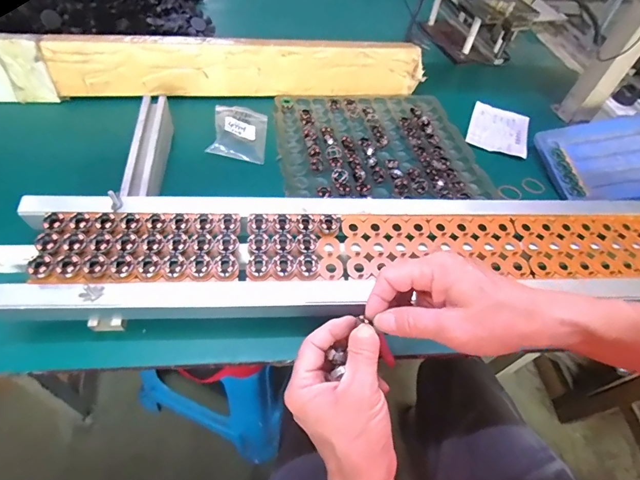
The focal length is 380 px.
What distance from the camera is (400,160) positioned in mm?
619

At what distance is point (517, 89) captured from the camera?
2.650 ft

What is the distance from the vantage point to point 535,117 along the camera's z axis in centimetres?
74.2

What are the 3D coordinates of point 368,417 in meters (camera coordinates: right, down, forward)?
(0.033, 0.126, 0.271)

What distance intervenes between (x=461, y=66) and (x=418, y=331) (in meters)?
0.712

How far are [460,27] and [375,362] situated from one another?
0.873 m

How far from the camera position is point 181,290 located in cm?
37.0

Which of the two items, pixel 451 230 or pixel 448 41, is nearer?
pixel 451 230

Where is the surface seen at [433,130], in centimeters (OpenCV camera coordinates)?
(19.2, -18.7, 66.0)

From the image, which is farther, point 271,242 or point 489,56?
point 489,56

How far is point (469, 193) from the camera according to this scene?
58.1 cm

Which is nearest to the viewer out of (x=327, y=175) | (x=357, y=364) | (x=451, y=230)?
(x=357, y=364)

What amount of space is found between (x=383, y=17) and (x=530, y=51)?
373 mm

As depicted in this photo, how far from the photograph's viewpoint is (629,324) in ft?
0.901

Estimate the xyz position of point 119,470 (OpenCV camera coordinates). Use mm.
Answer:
(-510, 587, 936)

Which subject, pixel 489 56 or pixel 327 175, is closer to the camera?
pixel 327 175

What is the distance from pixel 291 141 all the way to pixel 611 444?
3.944ft

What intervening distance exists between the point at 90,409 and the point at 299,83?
983 millimetres

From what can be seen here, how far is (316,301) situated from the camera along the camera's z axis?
0.386m

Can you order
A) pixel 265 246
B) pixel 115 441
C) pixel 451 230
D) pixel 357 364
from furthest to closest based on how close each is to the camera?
pixel 115 441
pixel 451 230
pixel 265 246
pixel 357 364

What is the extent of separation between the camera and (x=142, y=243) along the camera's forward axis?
0.378 m

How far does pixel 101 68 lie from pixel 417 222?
0.553 metres

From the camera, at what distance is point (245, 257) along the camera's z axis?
408 millimetres
